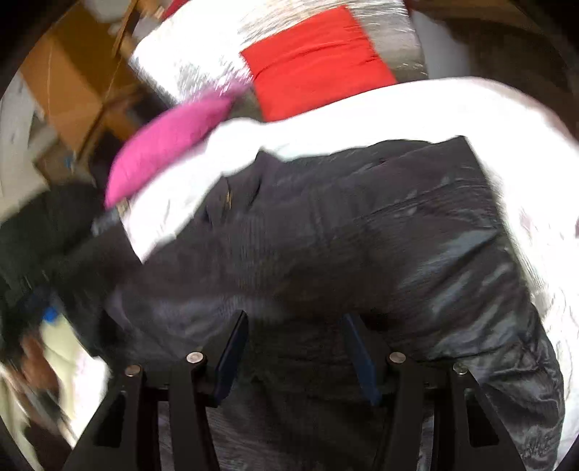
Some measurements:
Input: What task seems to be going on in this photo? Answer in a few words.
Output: Handling or folding fabric
Input: Who is nearer to the camera, the point at (x=343, y=299) or the white bed cover seen at (x=415, y=108)?
Output: point at (x=343, y=299)
Input: Depth reading at the point at (x=215, y=84) (meters)? Just the number.
Output: 0.644
Input: From where this photo was taken, how far away is the pink pillow seen at (x=169, y=144) (meters)? Just the number.
Output: 0.398
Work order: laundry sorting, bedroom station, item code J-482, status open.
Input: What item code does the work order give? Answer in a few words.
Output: J-482
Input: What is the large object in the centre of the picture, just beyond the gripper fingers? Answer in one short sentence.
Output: It is a shiny, crinkled black piece of fabric, possibly a garment.
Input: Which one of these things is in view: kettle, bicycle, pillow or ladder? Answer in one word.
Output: Pillow
